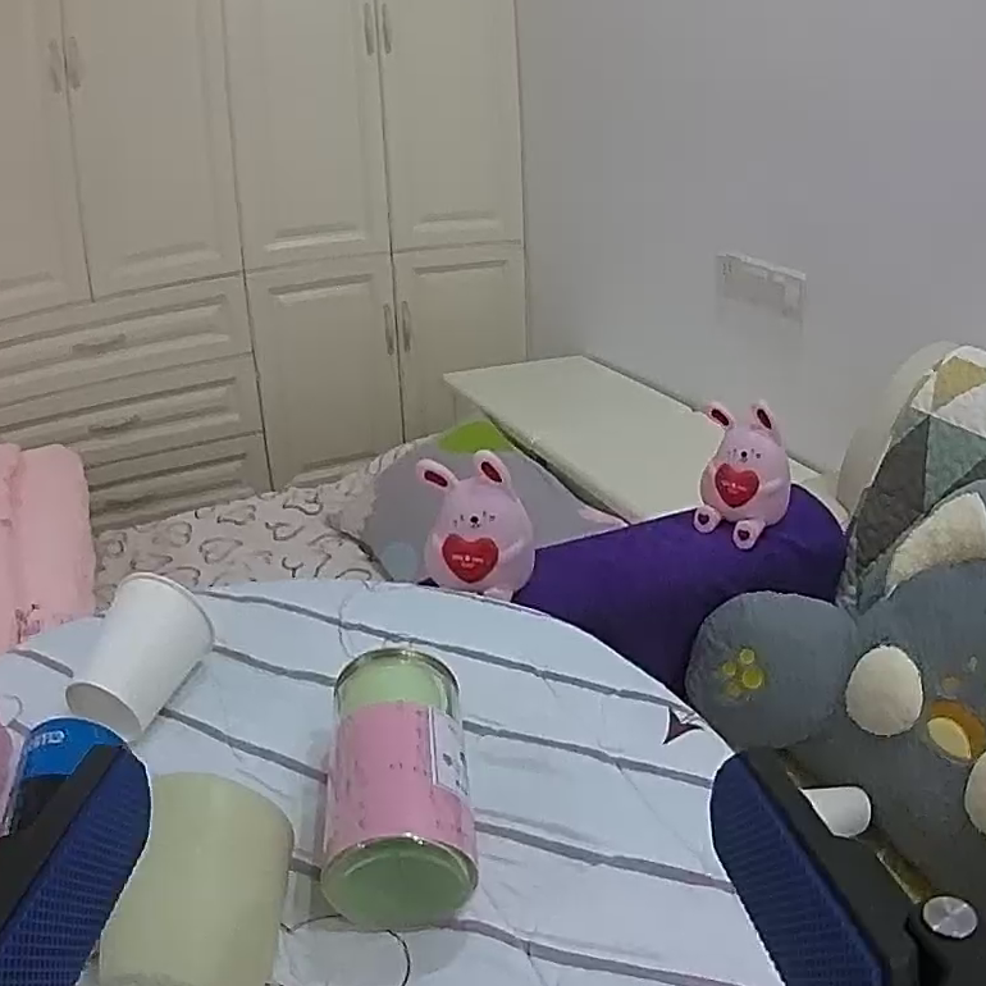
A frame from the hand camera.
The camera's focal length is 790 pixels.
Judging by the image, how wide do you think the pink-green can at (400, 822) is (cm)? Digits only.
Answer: 6.2
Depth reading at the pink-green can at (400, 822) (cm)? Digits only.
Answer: 31.0
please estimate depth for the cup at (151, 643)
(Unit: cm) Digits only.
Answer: 45.0
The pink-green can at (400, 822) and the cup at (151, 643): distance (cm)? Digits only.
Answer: 21.4
